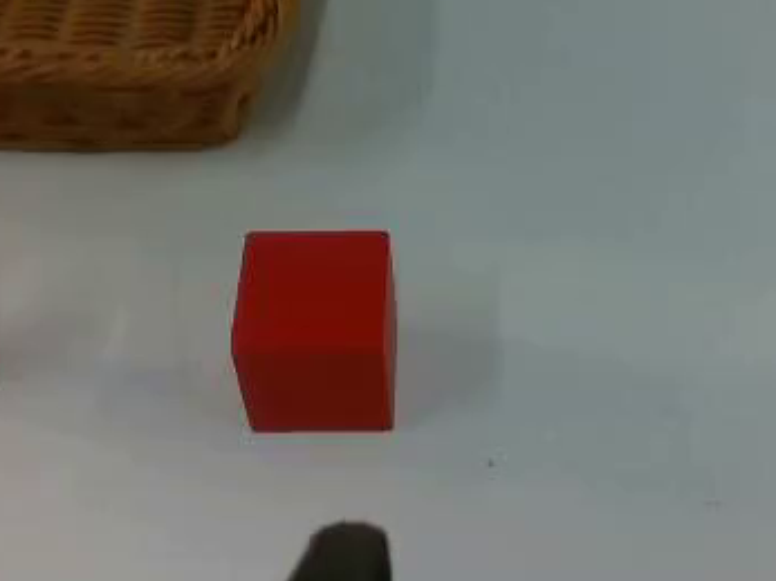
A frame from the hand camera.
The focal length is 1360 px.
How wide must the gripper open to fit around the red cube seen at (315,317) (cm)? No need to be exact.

5 centimeters.

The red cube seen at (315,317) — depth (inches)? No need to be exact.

17 inches.

